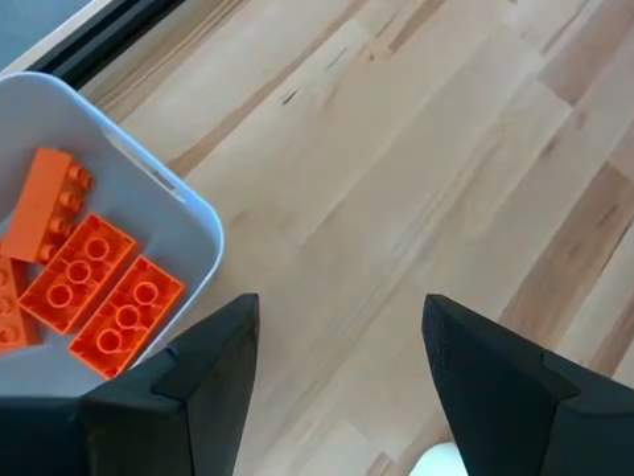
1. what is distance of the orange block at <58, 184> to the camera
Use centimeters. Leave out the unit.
24.6
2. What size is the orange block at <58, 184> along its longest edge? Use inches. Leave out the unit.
2.6
